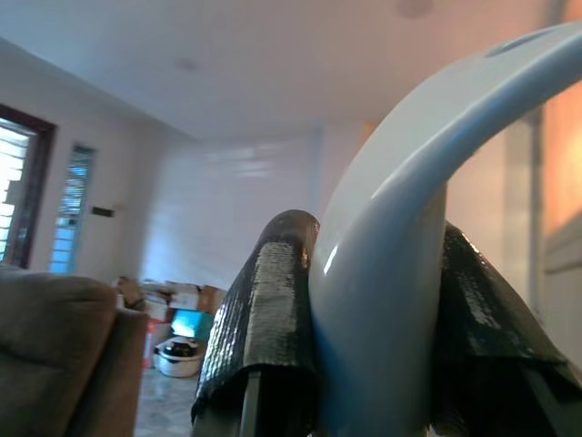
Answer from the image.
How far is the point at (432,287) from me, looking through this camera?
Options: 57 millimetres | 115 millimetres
57 millimetres
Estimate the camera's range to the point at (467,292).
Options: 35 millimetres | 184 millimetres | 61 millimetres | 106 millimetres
61 millimetres
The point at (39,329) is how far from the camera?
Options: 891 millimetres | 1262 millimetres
891 millimetres
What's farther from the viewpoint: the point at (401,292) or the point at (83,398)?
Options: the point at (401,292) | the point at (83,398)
the point at (83,398)
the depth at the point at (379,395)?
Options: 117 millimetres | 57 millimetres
57 millimetres
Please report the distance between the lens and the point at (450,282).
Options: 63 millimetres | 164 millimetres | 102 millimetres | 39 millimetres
63 millimetres
